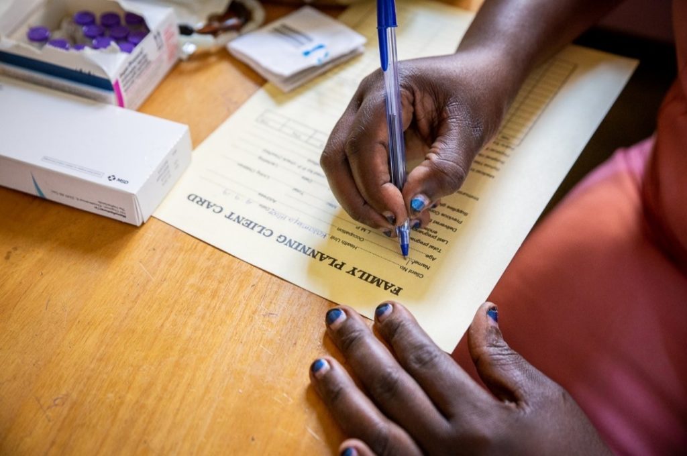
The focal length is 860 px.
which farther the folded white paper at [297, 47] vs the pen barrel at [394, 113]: folded white paper
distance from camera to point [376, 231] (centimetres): 45
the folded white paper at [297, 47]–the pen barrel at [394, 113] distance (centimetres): 13
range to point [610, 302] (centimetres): 45
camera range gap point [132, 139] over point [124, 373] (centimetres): 7
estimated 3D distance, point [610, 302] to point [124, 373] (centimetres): 24
